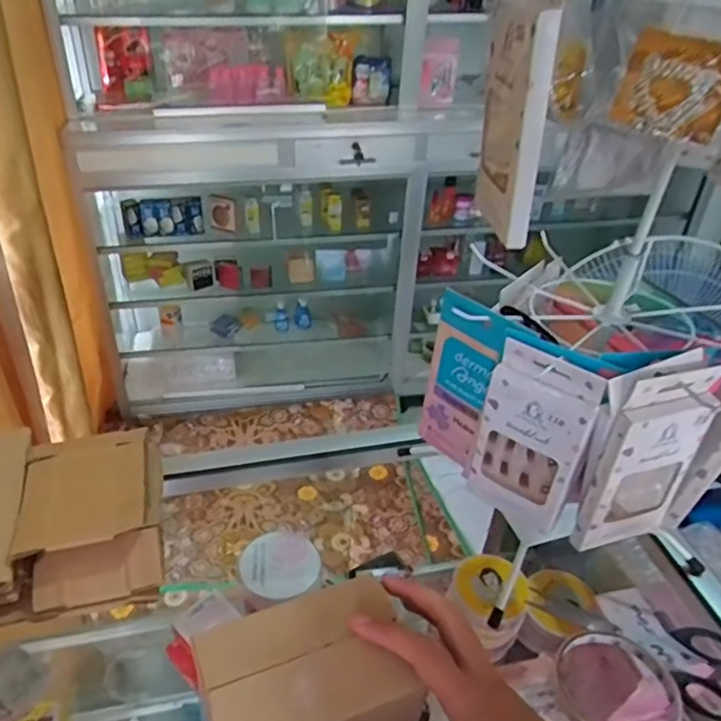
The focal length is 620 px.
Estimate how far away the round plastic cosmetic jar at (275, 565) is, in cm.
65.9
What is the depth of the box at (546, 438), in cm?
43.2
